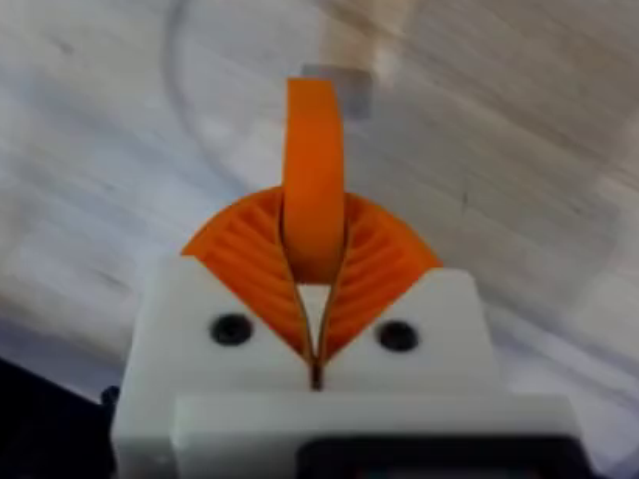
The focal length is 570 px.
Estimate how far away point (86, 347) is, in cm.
36.7
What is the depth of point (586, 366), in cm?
31.6
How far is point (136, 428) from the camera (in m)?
0.120
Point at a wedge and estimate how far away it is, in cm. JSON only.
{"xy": [314, 167], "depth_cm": 18.3}
